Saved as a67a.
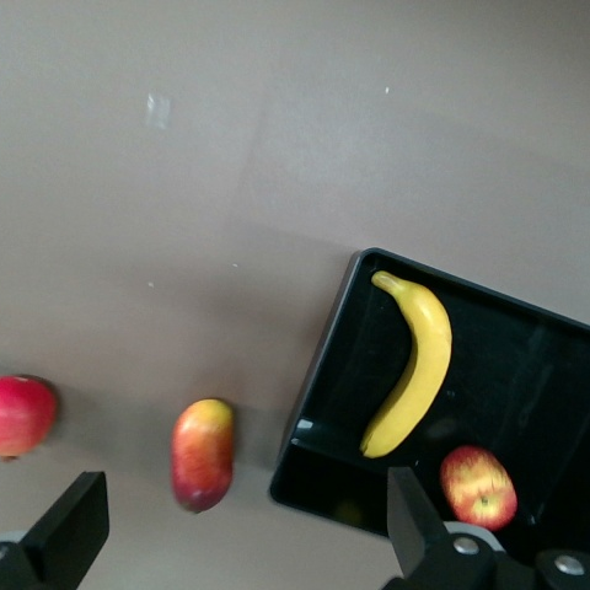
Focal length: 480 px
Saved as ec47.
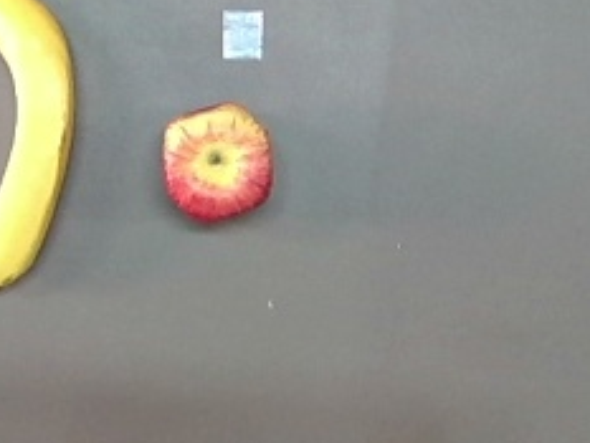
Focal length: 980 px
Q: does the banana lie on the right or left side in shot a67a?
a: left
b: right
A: b
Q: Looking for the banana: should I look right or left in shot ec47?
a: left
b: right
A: a
